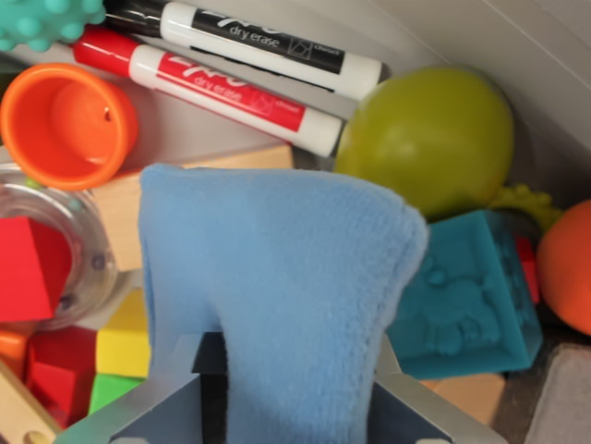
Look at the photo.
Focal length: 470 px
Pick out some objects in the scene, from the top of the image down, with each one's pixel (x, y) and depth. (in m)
1. teal spiky ball: [39, 24], 0.168 m
2. orange cup: [66, 127], 0.218 m
3. red dry erase marker: [316, 131], 0.207 m
4. green ball: [442, 139], 0.162 m
5. green ball: [30, 183], 0.218 m
6. wooden block: [117, 201], 0.211 m
7. red block: [524, 249], 0.212 m
8. orange ball: [564, 252], 0.184 m
9. red block: [36, 259], 0.201 m
10. teal square block: [468, 308], 0.167 m
11. wooden block: [14, 338], 0.233 m
12. yellow block: [123, 348], 0.210 m
13. red block: [61, 372], 0.222 m
14. wooden block: [107, 388], 0.216 m
15. wooden block: [479, 396], 0.217 m
16. wooden block: [23, 420], 0.217 m

